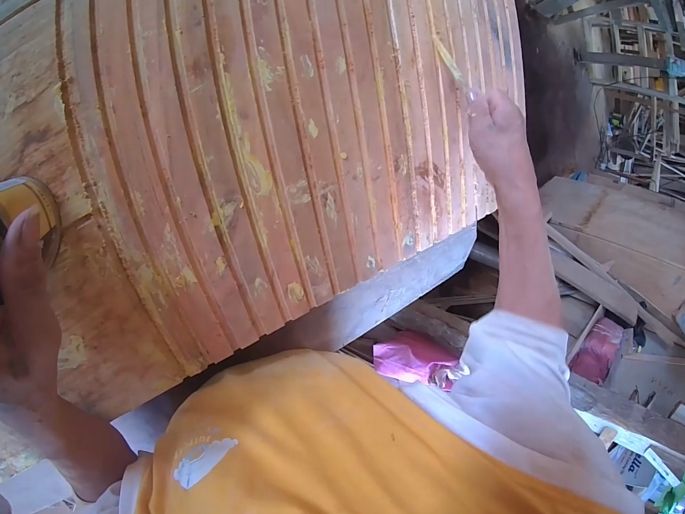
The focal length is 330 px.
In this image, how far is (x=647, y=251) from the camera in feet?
3.56

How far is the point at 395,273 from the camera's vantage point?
1.778ft

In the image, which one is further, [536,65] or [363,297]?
[536,65]

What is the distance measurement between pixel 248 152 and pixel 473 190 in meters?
0.33

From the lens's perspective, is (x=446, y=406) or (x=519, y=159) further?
(x=519, y=159)

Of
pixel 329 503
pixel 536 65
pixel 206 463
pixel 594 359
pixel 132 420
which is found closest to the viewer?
pixel 329 503

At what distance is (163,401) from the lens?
1.196 feet

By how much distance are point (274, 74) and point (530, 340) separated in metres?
0.37

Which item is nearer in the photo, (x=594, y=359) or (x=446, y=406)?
(x=446, y=406)

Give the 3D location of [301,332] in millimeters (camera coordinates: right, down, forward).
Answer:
(-61, 109, 463)

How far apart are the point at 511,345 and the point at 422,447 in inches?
6.51

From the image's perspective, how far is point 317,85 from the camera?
0.27 metres

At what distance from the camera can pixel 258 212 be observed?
286mm

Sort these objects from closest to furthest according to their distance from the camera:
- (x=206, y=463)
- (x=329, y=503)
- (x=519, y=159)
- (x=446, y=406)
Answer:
(x=329, y=503), (x=206, y=463), (x=446, y=406), (x=519, y=159)

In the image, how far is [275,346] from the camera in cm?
44.5

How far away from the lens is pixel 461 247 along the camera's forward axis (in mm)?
619

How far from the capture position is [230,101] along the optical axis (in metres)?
0.24

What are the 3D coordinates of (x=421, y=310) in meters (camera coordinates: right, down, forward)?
(0.299, 0.203, 1.200)

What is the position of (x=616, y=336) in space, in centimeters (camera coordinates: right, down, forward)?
(110.6, 30.8, 93.6)

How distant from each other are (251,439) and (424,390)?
0.518 feet

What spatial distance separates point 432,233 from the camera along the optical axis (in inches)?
16.60

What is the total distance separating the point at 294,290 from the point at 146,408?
28.7 cm

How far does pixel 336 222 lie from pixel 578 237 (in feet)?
5.31
